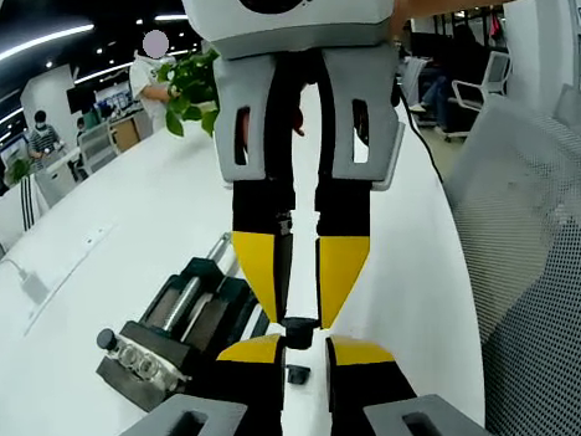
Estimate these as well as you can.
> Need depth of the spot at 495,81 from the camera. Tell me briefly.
It's roughly 132.2 cm from the lens.
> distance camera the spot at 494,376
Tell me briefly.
Its depth is about 14.2 cm.
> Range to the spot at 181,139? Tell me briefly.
About 90.3 cm.
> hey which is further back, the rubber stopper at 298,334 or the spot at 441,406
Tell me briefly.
The rubber stopper at 298,334, by depth.
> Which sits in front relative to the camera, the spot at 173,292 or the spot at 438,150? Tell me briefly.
That's the spot at 173,292.
